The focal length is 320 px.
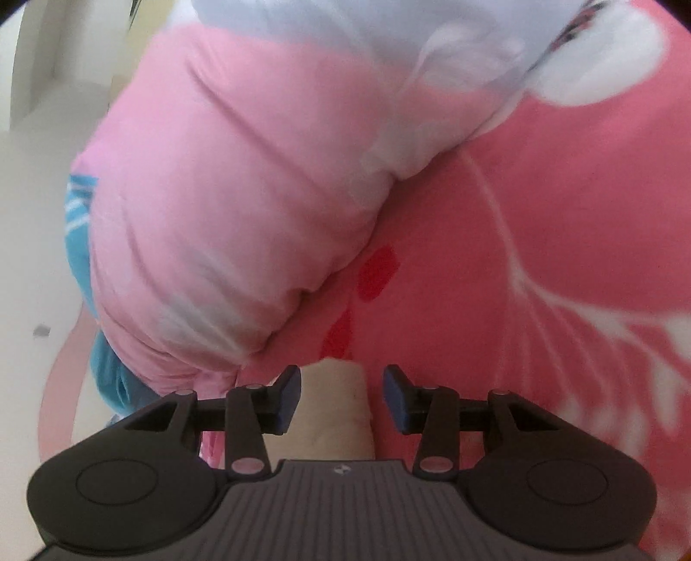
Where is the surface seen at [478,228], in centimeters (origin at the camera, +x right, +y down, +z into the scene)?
(7.2, -3.6, 15.8)

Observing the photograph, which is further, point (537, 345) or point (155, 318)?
point (155, 318)

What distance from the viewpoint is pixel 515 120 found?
146 millimetres

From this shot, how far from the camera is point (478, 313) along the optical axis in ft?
0.454

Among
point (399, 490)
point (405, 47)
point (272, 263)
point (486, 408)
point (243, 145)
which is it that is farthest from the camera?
point (272, 263)

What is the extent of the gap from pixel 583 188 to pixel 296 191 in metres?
0.152

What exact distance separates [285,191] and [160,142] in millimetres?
86

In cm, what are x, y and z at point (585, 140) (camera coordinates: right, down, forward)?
(11.2, -7.1, 10.3)

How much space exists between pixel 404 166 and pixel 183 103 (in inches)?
5.42

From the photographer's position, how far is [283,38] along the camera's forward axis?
0.111 m

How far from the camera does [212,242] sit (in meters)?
0.201

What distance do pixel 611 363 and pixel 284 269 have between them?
0.695ft

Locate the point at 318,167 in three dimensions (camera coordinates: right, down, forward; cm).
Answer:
(-1.4, -7.3, 17.2)

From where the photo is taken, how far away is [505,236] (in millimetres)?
139

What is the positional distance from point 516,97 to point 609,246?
0.117 metres

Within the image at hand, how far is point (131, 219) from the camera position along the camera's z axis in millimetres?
197

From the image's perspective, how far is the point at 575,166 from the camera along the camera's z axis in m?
0.108

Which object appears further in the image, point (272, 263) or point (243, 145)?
point (272, 263)

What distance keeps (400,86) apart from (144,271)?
8.81 inches

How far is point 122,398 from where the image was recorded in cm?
33.2

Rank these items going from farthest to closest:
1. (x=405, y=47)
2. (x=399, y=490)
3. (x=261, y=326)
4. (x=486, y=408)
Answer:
1. (x=261, y=326)
2. (x=405, y=47)
3. (x=486, y=408)
4. (x=399, y=490)

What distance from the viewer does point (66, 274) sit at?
3.487 ft

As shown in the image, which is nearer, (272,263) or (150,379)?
(272,263)
